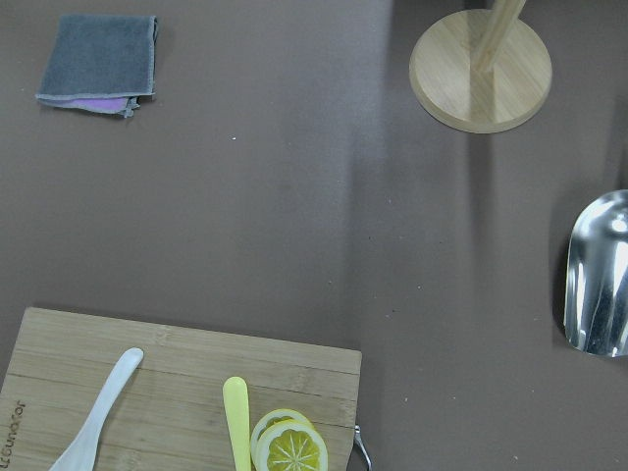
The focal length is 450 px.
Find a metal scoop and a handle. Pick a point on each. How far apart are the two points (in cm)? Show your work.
Metal scoop: at (596, 296), depth: about 40.4 cm
Handle: at (131, 357), depth: about 41.1 cm
Difference across the image: about 42.0 cm
Depth difference = 41.1 - 40.4 = 0.7 cm
Total distance = sqrt(difference across the image^2 + depth difference^2) = sqrt(42.0^2 + 0.7^2) = 42.0 cm
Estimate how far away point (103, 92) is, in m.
0.51
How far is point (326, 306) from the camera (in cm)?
43.9
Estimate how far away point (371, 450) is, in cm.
40.1
